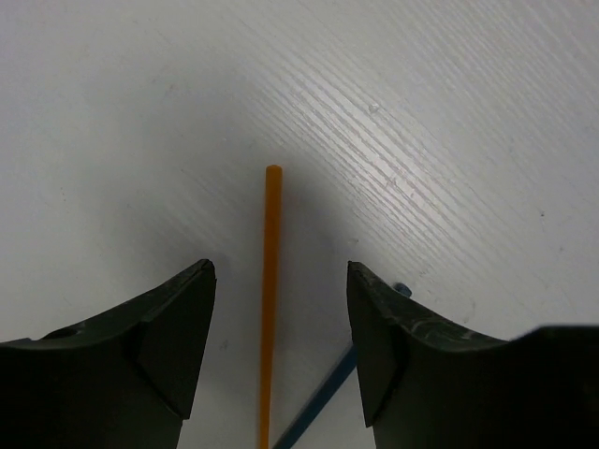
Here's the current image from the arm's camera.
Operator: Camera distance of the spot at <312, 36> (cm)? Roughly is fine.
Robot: That's 16 centimeters.
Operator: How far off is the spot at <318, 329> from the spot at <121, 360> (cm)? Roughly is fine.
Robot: I'd say 12 centimeters.
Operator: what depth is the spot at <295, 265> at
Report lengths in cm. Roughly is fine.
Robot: It's roughly 18 centimeters from the lens.
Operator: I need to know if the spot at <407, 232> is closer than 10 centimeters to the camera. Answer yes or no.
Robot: No
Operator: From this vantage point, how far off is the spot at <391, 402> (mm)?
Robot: The depth is 79 millimeters.
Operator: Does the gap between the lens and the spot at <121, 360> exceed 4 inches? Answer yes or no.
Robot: No
